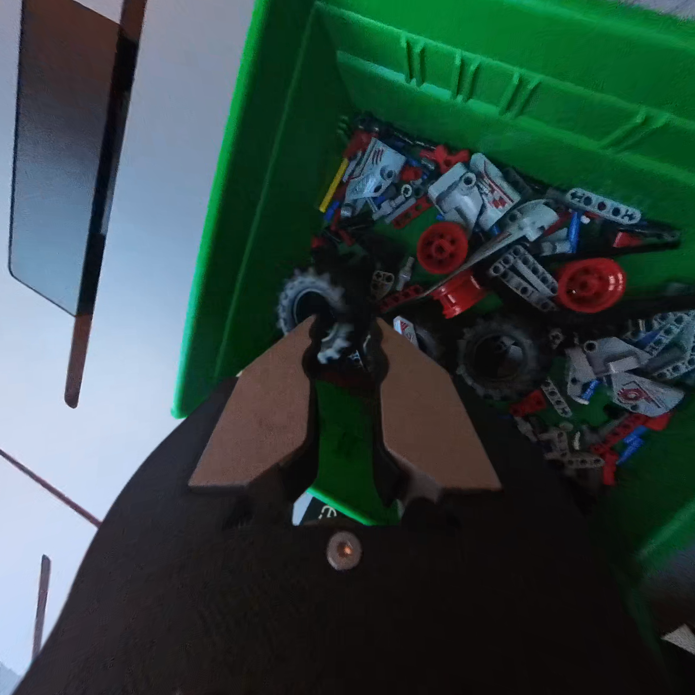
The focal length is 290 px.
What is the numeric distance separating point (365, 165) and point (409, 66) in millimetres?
60

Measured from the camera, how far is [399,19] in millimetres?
110

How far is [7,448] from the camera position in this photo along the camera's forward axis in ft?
1.332

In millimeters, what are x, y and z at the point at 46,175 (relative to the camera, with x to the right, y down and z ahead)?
(-278, -158, 269)

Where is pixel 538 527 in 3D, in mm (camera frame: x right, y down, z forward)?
(37, 35, 57)

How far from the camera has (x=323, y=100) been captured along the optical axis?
152 mm

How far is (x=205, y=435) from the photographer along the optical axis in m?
0.075

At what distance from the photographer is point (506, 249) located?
0.611 feet

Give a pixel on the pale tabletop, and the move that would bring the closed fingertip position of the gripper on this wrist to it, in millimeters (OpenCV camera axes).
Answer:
(150, 263), offset (-179, -62, 113)

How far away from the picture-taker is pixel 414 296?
0.204 meters

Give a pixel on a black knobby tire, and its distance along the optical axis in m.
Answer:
[297, 300], 0.176 m

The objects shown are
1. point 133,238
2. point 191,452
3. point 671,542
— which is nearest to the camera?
point 191,452

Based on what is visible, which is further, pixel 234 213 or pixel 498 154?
pixel 498 154

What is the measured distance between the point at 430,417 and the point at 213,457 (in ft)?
0.185

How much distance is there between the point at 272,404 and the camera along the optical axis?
0.084 meters

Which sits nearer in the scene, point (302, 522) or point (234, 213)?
point (234, 213)

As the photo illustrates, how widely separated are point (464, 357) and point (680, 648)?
0.939ft

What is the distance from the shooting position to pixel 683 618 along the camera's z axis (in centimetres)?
22.3

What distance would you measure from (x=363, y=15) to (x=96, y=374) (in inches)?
15.22
